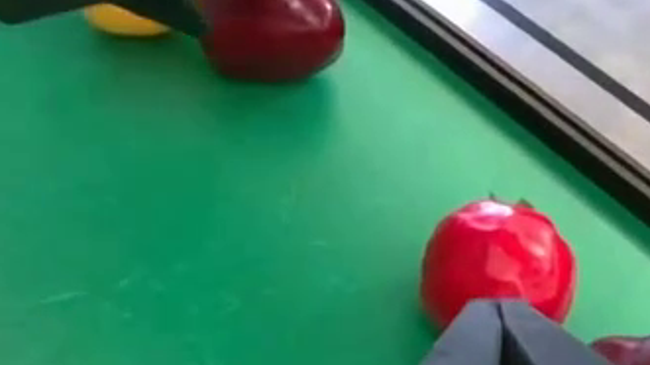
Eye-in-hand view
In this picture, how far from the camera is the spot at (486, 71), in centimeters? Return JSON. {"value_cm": 41.2}
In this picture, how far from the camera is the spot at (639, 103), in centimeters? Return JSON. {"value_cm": 183.4}
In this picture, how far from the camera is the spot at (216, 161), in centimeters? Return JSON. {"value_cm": 36.3}
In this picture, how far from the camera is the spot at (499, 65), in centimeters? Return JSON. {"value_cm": 41.5}
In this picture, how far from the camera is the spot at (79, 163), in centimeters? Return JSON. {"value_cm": 35.7}
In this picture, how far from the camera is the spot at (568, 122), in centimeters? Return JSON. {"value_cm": 38.6}
